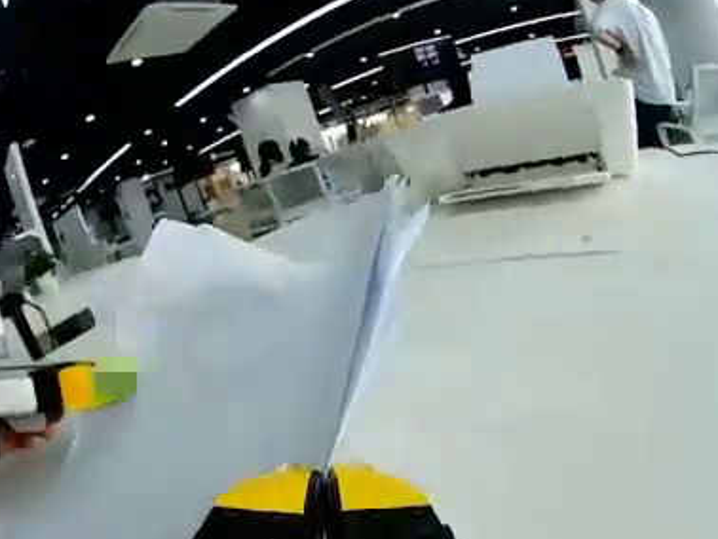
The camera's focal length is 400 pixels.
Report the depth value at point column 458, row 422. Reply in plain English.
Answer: The camera is 0.172 m from point column 458, row 422.
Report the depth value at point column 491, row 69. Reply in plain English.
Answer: The camera is 0.787 m from point column 491, row 69.
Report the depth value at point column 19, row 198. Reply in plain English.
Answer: The camera is 2.457 m from point column 19, row 198.
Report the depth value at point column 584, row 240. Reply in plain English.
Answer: The camera is 0.330 m from point column 584, row 240.
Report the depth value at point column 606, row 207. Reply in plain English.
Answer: The camera is 0.393 m from point column 606, row 207.
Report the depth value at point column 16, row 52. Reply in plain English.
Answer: The camera is 1.968 m from point column 16, row 52.
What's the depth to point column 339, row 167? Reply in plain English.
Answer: Roughly 1.090 m.
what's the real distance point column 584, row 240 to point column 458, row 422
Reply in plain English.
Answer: Approximately 0.247 m.
